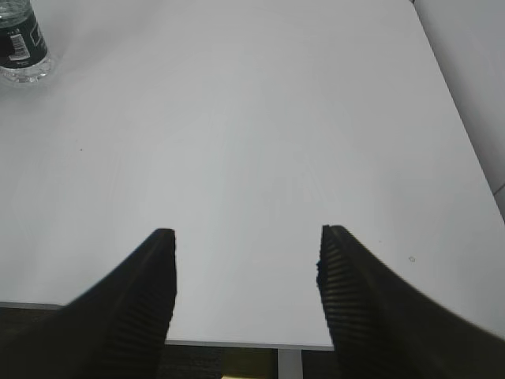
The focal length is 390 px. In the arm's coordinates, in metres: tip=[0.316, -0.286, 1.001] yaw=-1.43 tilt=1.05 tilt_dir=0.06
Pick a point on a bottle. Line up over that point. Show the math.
Bottle: at (22, 44)
Where the gripper would land: (204, 377)
Gap right in the picture ≈ -0.203 m
Gap up in the picture ≈ 0.292 m
Picture right, in the arm's axes = (cos(yaw), sin(yaw)) = (cos(-1.43), sin(-1.43)) = (0.140, -0.990)
Picture up, in the arm's axes = (-sin(yaw), cos(yaw)) = (0.990, 0.140)
Move = gap right × picture right + gap up × picture up = -0.203 × (0.140, -0.990) + 0.292 × (0.990, 0.140) = (0.261, 0.242) m
Target = tip + move = (0.316, -0.286) + (0.261, 0.242) = (0.577, -0.044) m
Distance to move = √(0.261² + 0.242²) = 0.356 m
Lined up before the move (within 0.02 m)? 0.356 ≥ 0.02, so no
